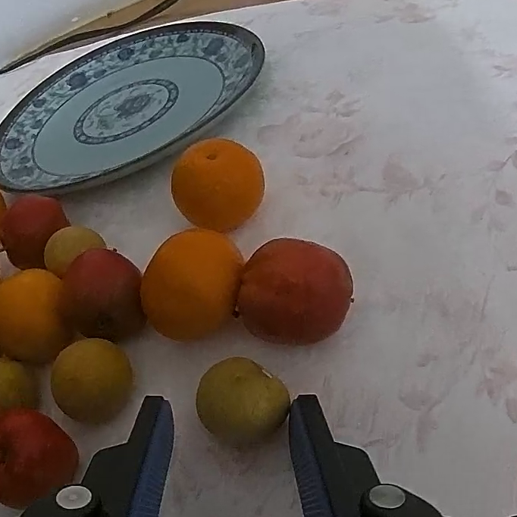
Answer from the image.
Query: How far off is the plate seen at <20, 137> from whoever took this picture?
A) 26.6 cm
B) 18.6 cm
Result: A) 26.6 cm
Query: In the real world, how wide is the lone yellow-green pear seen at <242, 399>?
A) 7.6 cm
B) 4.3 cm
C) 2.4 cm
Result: C) 2.4 cm
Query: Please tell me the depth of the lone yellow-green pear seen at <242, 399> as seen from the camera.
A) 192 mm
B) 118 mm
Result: B) 118 mm
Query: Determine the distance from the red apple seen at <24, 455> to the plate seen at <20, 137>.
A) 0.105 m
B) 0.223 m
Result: B) 0.223 m
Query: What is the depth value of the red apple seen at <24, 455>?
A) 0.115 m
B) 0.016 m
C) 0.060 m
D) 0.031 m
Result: A) 0.115 m
